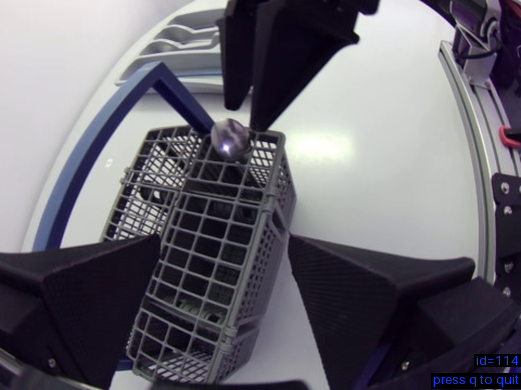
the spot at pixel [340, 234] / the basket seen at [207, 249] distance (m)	0.157
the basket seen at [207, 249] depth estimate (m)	0.180
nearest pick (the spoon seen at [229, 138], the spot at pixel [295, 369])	spoon seen at [229, 138]
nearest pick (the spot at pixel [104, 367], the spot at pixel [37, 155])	spot at pixel [104, 367]
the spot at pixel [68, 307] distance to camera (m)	0.039
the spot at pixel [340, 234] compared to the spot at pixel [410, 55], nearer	spot at pixel [340, 234]
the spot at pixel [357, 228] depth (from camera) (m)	0.265
